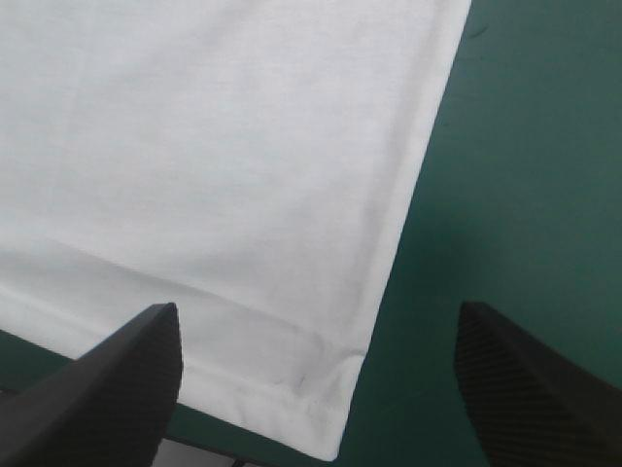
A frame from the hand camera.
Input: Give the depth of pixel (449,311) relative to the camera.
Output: 20.9 centimetres
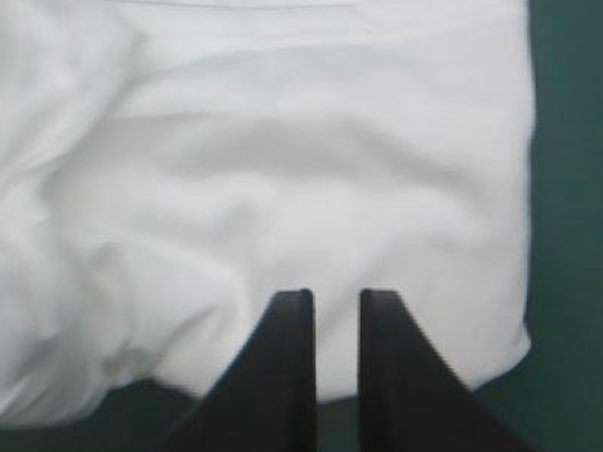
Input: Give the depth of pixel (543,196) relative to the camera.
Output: 28.7 centimetres
